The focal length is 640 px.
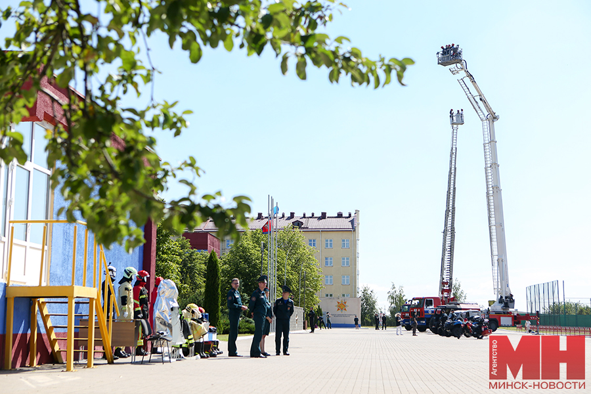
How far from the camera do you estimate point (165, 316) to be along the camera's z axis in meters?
13.7

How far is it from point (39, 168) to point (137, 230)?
9.66 meters

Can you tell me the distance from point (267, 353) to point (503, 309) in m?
39.0

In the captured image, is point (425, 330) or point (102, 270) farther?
point (425, 330)

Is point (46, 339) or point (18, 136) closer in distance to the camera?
point (18, 136)

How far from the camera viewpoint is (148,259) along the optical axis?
680 inches

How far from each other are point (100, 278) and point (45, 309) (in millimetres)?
1203

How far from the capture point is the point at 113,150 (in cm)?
412

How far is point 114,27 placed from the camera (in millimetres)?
3877

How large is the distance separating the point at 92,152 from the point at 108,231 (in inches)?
19.7

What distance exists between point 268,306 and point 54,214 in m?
5.54

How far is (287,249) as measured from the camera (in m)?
78.8

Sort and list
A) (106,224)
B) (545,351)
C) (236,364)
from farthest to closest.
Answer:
(545,351) → (236,364) → (106,224)

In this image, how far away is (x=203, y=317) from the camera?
641 inches

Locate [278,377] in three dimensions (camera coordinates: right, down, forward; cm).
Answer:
(-29, 301, 1073)

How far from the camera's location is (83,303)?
13.9m

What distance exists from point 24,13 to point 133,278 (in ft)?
37.1

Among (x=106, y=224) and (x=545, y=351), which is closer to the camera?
(x=106, y=224)

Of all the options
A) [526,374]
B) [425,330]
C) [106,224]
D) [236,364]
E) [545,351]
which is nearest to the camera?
[106,224]

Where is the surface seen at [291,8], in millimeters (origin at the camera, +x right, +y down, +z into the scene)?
(-27, -1176, 4004)

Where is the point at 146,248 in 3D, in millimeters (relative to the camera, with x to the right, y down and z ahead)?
(-4008, 1389, 17328)

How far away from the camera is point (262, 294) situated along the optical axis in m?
15.5

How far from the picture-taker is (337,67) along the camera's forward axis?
167 inches
